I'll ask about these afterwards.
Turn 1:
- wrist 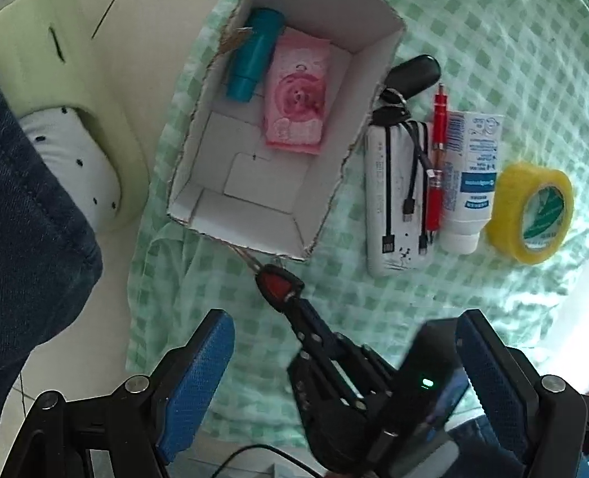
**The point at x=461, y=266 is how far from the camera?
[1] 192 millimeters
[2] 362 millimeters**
2

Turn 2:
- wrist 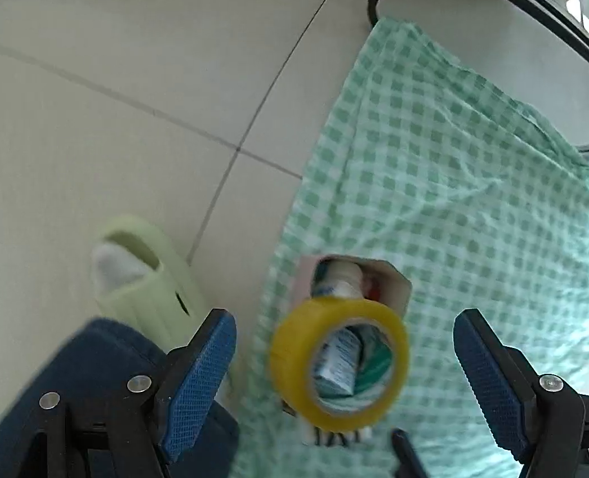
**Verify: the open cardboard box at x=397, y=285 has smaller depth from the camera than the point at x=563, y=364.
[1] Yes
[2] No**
1

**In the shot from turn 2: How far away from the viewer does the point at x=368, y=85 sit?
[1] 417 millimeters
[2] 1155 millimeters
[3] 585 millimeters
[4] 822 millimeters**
1

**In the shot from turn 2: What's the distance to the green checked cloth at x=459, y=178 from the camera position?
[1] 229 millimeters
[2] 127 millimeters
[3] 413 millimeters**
3

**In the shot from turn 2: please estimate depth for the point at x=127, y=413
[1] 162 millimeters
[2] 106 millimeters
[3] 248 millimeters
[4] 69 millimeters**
4

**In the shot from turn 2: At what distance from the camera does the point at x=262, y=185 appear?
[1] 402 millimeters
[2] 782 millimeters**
1

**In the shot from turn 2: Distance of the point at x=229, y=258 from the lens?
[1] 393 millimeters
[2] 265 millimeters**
1

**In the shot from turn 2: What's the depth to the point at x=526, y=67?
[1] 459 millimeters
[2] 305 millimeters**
1

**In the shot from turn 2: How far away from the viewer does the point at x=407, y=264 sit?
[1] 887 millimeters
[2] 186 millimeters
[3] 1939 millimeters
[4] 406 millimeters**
4

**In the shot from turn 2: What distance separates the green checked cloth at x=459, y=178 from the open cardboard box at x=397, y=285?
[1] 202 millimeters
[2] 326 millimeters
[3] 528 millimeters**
1

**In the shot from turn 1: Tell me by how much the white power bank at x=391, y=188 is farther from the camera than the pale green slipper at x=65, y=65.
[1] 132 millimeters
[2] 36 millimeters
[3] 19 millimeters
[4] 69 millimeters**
1

